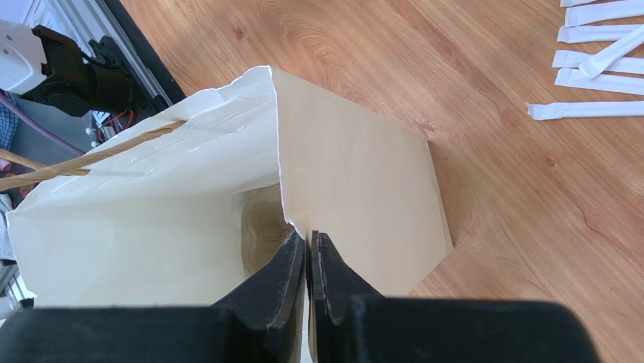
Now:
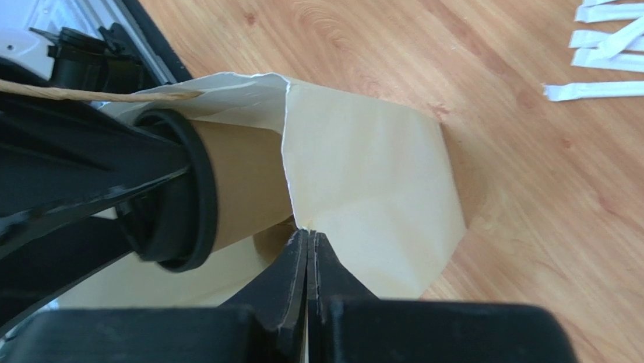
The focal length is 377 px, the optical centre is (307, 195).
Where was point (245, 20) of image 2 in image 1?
[233, 34]
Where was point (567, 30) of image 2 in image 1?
[549, 49]
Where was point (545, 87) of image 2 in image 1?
[529, 106]
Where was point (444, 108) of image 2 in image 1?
[430, 126]
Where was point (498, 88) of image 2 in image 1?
[483, 106]
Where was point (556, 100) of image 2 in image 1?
[540, 119]
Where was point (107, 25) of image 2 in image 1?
[97, 38]
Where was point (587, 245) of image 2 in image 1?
[571, 263]
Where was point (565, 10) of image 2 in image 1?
[547, 30]
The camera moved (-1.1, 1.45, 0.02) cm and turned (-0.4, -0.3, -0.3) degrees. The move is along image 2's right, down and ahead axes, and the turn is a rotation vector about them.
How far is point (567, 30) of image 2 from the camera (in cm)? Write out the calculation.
Same point in image 1: (549, 49)
Lens distortion: small
Without the rotation = (549, 49) rotated by (0.4, 0.3, 0.3) degrees = (553, 47)
Parallax in y = 47 - 30 = 17 px
Pixels from centre = 47 - 195 = -148 px
Depth = (focal length * move down - pixels from centre * move ahead) / parallax = (377 * 1.45 - (-148) * 0.02) / 17 = (546.65 - (-2.96)) / 17 = 549.61 / 17 = 32.3 cm
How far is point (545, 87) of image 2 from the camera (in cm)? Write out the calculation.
Same point in image 1: (529, 106)
Lens distortion: small
Without the rotation = (529, 106) rotated by (0.4, 0.3, 0.3) degrees = (533, 104)
Parallax in y = 104 - 87 = 17 px
Pixels from centre = 104 - 195 = -91 px
Depth = (focal length * move down - pixels from centre * move ahead) / parallax = (377 * 1.45 - (-91) * 0.02) / 17 = (546.65 - (-1.82)) / 17 = 548.47 / 17 = 32.3 cm
